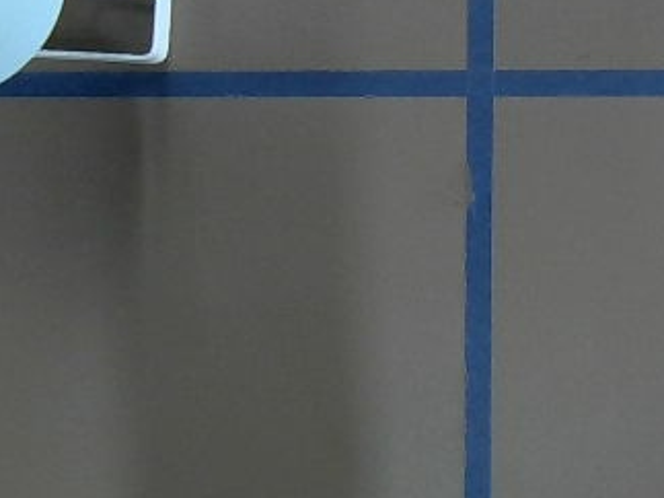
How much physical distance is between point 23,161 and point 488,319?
0.184 meters

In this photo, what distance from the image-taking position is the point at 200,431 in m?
0.371

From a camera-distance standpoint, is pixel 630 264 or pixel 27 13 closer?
pixel 27 13

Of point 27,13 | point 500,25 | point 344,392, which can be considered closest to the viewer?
point 27,13

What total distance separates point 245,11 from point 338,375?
0.140m

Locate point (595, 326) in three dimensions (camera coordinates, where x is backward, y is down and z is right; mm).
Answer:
(-347, 29, 97)

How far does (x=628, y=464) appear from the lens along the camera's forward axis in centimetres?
35.0

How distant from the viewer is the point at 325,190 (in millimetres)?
355

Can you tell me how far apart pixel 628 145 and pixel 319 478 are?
169 mm

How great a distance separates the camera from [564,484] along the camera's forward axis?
0.354 meters

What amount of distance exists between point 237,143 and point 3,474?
15.4 cm

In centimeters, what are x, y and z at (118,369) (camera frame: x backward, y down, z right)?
(-37.3, 4.5, -8.0)

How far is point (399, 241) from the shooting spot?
0.353 meters

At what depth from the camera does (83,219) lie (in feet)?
1.212

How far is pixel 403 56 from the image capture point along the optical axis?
0.346 metres

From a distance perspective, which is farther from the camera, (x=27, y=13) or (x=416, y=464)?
(x=416, y=464)

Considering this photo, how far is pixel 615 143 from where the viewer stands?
338 mm

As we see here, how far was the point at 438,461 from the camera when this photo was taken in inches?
14.16

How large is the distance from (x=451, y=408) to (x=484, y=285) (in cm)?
4.8

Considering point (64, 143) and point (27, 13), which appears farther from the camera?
point (64, 143)

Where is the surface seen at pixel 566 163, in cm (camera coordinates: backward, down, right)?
(-34.2, -3.1, 8.6)

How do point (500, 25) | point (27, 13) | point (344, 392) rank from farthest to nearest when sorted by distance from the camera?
point (344, 392), point (500, 25), point (27, 13)

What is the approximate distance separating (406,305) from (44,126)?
0.152m
